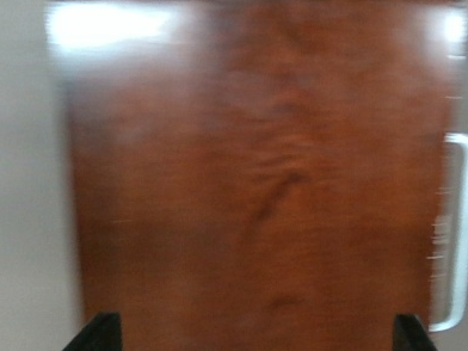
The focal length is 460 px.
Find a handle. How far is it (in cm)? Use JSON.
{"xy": [461, 252], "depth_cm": 53.2}
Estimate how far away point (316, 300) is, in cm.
32.6
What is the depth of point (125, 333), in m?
0.334
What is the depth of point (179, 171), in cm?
30.9
